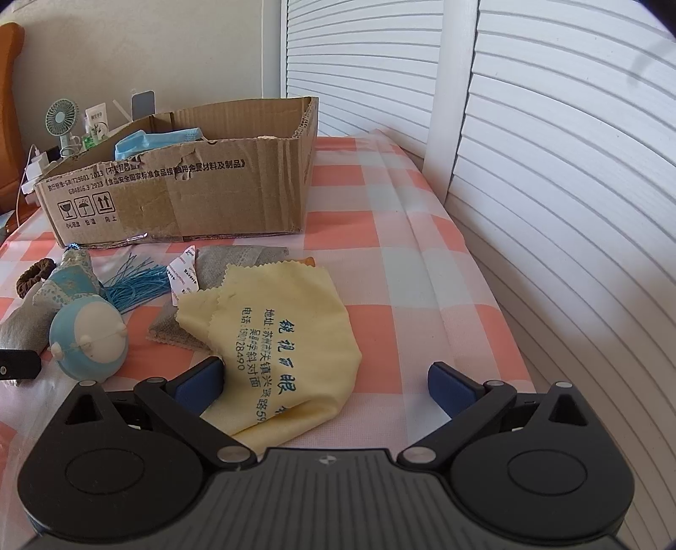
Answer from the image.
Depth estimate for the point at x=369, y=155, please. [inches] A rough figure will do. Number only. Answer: 15
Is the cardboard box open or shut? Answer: Open at the top
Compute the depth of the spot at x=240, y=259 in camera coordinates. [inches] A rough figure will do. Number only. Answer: 8
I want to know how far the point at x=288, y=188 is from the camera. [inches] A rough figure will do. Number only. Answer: 8
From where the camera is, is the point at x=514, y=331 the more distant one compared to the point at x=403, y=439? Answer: yes
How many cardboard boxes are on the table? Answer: There is one cardboard box.
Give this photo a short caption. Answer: Gripper above a cluttered checked tablecloth
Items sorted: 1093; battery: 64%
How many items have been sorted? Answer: 1093 items have been sorted.
